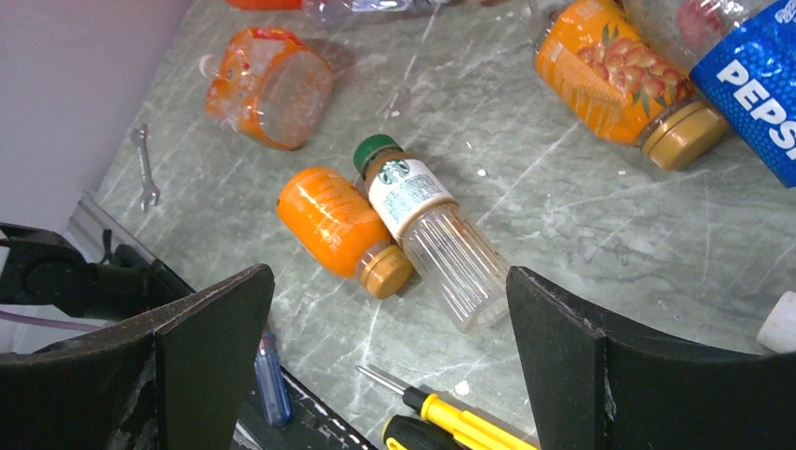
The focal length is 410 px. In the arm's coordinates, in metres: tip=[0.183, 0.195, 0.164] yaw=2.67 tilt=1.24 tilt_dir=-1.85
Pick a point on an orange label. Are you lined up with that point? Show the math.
Orange label: at (618, 83)
Going straight down, the gripper lands at: (492, 306)
Gap right in the picture ≈ 0.087 m
Gap up in the picture ≈ 0.118 m
Picture right, in the arm's axes = (cos(yaw), sin(yaw)) = (cos(2.67), sin(2.67)) = (-0.891, 0.454)
Picture up, in the arm's axes = (-sin(yaw), cos(yaw)) = (-0.454, -0.891)
Move = gap right × picture right + gap up × picture up = 0.087 × (-0.891, 0.454) + 0.118 × (-0.454, -0.891) = (-0.131, -0.066) m
New position = tip + move = (0.183, 0.195) + (-0.131, -0.066) = (0.052, 0.129) m
Distance to move = √((-0.131)² + (-0.066)²) = 0.147 m
Lined up (within 0.02 m)? 0.147 ≥ 0.02, so no
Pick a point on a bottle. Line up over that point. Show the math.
Bottle: at (460, 264)
Going straight down, the gripper lands at: (492, 306)
Gap right in the picture ≈ -0.019 m
Gap up in the picture ≈ 0.028 m
Picture right, in the arm's axes = (cos(yaw), sin(yaw)) = (cos(2.67), sin(2.67)) = (-0.891, 0.454)
Picture up, in the arm's axes = (-sin(yaw), cos(yaw)) = (-0.454, -0.891)
Move = gap right × picture right + gap up × picture up = -0.019 × (-0.891, 0.454) + 0.028 × (-0.454, -0.891) = (0.004, -0.034) m
New position = tip + move = (0.183, 0.195) + (0.004, -0.034) = (0.187, 0.161) m
Distance to move = √(0.004² + (-0.034)²) = 0.034 m
Lined up before the move (within 0.02 m)? 0.034 ≥ 0.02, so no
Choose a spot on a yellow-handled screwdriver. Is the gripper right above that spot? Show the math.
Yellow-handled screwdriver: at (473, 431)
Going straight down, the gripper lands at: (492, 306)
Gap right in the picture ≈ -0.028 m
Gap up in the picture ≈ -0.074 m
Picture right, in the arm's axes = (cos(yaw), sin(yaw)) = (cos(2.67), sin(2.67)) = (-0.891, 0.454)
Picture up, in the arm's axes = (-sin(yaw), cos(yaw)) = (-0.454, -0.891)
Move = gap right × picture right + gap up × picture up = -0.028 × (-0.891, 0.454) + (-0.074) × (-0.454, -0.891) = (0.059, 0.053) m
New position = tip + move = (0.183, 0.195) + (0.059, 0.053) = (0.242, 0.248) m
Distance to move = √(0.059² + 0.053²) = 0.079 m
Lined up (within 0.02 m)? 0.079 ≥ 0.02, so no
